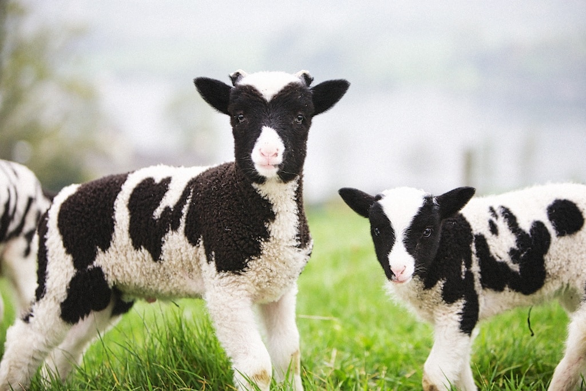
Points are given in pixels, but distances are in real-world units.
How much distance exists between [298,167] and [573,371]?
206 centimetres

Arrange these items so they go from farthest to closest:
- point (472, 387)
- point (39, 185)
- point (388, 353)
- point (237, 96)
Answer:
point (39, 185)
point (388, 353)
point (472, 387)
point (237, 96)

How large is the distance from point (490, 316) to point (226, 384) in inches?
72.1

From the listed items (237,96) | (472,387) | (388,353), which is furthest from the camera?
(388,353)

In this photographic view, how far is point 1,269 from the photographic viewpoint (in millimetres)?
4922

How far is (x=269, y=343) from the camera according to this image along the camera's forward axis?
329 cm

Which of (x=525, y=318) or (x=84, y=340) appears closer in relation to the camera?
(x=84, y=340)

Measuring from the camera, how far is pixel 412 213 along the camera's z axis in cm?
316

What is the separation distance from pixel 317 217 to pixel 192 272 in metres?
10.2

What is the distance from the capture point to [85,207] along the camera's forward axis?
10.9 ft

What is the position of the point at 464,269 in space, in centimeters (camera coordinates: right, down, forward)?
(112, 49, 332)

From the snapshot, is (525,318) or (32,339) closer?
(32,339)

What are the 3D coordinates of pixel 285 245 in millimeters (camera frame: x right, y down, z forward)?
(-45, 289, 2945)

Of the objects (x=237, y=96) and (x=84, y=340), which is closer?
(x=237, y=96)

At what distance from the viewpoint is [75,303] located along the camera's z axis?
3.31m

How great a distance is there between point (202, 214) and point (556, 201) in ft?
7.75

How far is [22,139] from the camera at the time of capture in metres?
13.7

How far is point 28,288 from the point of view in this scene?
4.82m

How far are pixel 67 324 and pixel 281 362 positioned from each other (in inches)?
56.7

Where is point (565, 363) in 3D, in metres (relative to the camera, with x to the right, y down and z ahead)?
(1.65, 1.02, 3.08)

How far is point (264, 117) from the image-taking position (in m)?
2.80

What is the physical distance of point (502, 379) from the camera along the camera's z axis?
3.65 m

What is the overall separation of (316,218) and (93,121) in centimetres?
753
